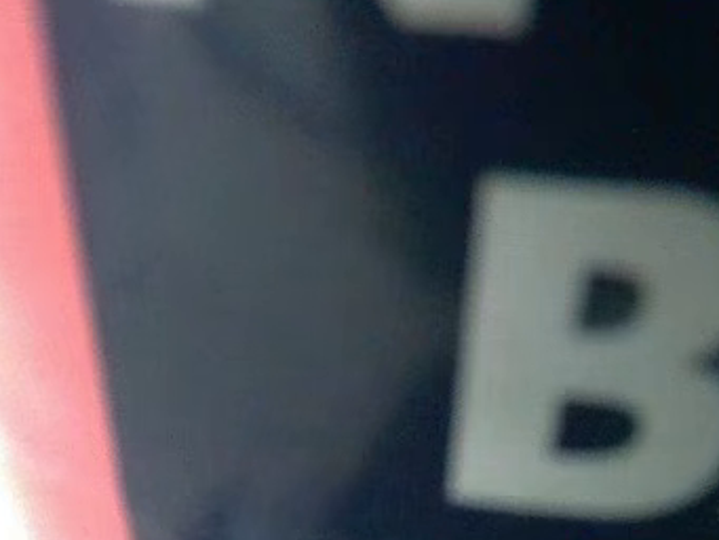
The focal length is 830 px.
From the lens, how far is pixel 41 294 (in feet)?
0.15

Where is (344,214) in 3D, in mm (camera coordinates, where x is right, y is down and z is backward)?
(-1, -3, -41)

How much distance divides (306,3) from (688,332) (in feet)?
0.08

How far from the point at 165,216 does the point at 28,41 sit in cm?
1.1

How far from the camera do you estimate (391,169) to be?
4.0cm

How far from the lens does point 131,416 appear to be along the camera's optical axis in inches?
1.84

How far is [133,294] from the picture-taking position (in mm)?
45

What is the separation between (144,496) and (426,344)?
0.02 m

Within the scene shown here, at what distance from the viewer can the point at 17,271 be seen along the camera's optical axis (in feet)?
0.15

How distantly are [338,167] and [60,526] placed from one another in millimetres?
30

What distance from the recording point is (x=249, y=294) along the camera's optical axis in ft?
0.14

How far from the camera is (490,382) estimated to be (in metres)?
0.04

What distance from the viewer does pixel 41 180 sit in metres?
0.04

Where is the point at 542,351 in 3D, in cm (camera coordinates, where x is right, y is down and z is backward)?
(0.9, 0.4, -4.2)

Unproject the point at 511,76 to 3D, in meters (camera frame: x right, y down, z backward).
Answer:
(0.007, -0.009, -0.039)

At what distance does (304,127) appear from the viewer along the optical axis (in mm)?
40
